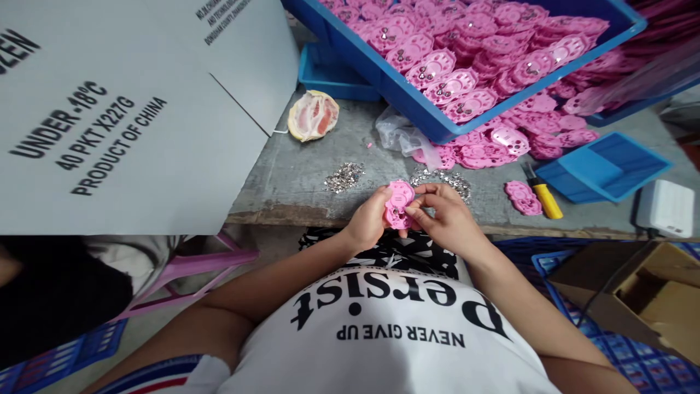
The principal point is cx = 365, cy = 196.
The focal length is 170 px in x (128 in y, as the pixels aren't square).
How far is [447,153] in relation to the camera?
378 mm

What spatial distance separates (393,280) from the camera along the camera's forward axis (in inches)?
7.58

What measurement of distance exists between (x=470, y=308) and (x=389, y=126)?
0.394 metres

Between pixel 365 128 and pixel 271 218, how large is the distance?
0.333 metres

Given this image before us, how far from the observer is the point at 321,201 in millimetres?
341

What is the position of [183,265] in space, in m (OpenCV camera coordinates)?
(-0.646, 0.324, 0.611)

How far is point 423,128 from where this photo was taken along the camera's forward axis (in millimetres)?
364

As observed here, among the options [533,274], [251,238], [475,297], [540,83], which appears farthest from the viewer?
[251,238]

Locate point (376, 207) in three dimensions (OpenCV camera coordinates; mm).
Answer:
(13, 18, 215)

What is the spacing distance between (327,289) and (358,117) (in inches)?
17.90

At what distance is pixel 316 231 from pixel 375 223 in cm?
26.4

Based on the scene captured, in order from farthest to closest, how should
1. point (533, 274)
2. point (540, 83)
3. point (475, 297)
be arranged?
1. point (533, 274)
2. point (540, 83)
3. point (475, 297)

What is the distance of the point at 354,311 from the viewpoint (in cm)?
15.6

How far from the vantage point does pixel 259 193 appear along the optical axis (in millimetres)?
344

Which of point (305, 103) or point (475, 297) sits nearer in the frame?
point (475, 297)

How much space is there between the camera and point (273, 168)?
0.366 meters

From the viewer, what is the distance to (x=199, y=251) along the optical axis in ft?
3.095

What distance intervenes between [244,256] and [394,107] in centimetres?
106.8

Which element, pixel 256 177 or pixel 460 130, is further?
pixel 256 177

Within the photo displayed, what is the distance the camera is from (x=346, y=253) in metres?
0.223

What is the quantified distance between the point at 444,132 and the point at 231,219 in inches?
18.49

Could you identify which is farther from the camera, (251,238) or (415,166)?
(251,238)

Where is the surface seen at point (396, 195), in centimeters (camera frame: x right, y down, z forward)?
(4.7, -0.4, 26.7)
